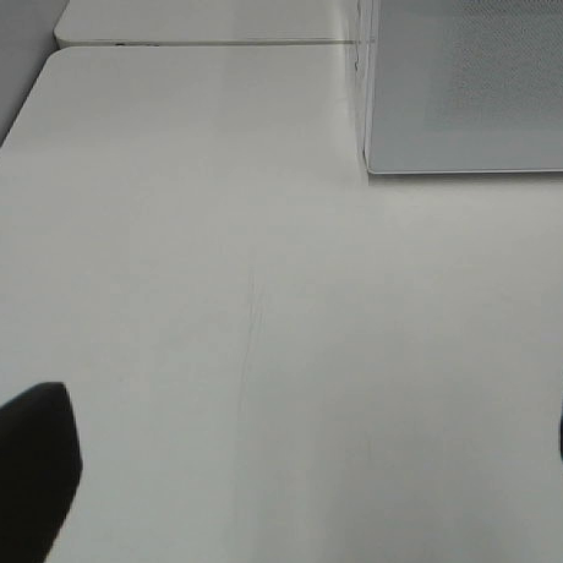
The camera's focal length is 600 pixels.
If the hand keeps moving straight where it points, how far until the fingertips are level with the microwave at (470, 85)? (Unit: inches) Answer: 15.2 inches
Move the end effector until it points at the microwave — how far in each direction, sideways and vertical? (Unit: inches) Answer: 4.7 inches to the right / 1.5 inches up
